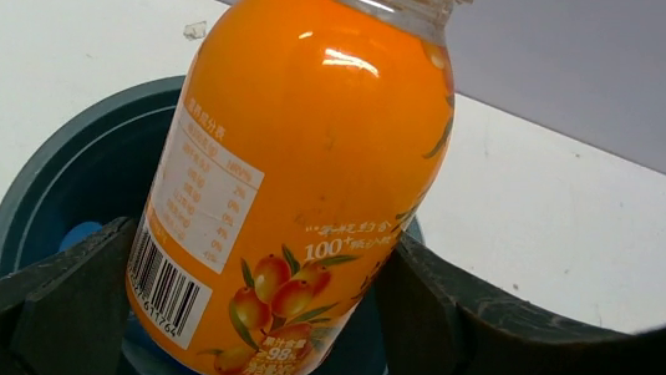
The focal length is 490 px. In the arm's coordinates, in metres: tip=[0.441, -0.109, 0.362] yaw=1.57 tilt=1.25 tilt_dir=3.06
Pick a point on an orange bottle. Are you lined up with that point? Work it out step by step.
Orange bottle: at (306, 135)
Spot straight below the gripper: (254, 231)
Gap right in the picture ~ -0.002 m
Gap up in the picture ~ 0.003 m
Picture right, in the arm's axes = (cos(yaw), sin(yaw)) = (cos(1.57), sin(1.57)) = (0.001, 1.000)
Picture up, in the arm's axes = (-sin(yaw), cos(yaw)) = (-1.000, 0.001)
Move = gap right * picture right + gap up * picture up = -0.002 * (0.001, 1.000) + 0.003 * (-1.000, 0.001) = (-0.003, -0.002) m
Goal = tip + move = (0.441, -0.109) + (-0.003, -0.002) = (0.438, -0.111) m
Distance to move = sqrt((-0.003)**2 + (-0.002)**2) = 0.004 m
Lined up (within 0.02 m)? 0.004 < 0.02, so yes
